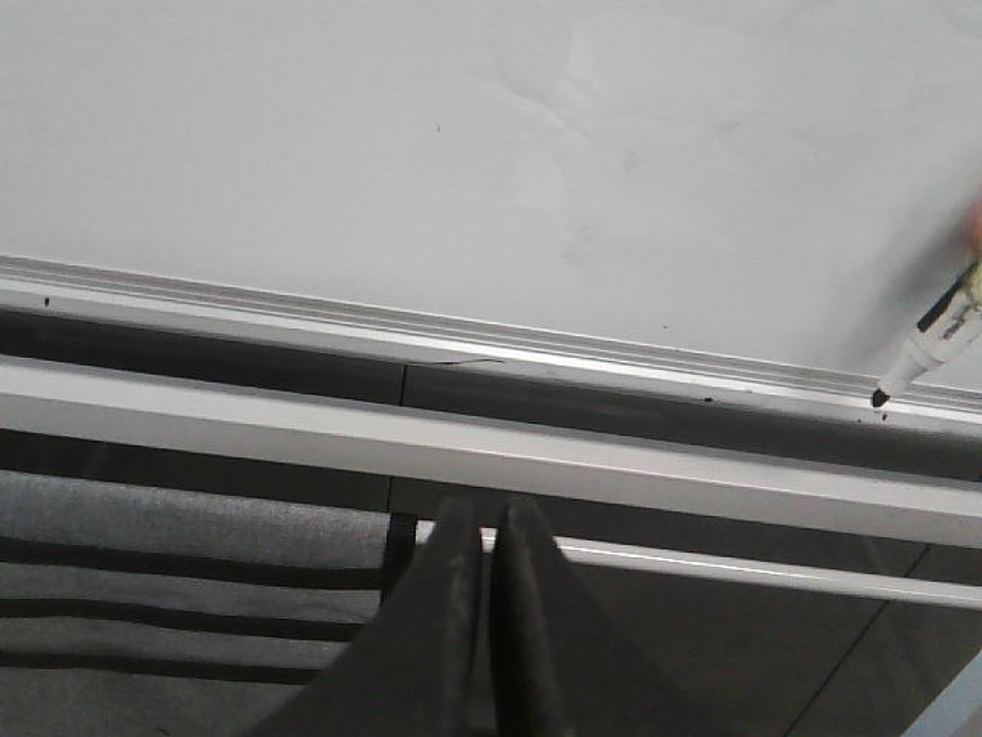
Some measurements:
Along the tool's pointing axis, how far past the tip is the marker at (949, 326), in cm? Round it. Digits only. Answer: 12
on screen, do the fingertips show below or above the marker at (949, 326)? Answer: below
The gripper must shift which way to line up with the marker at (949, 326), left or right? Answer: right
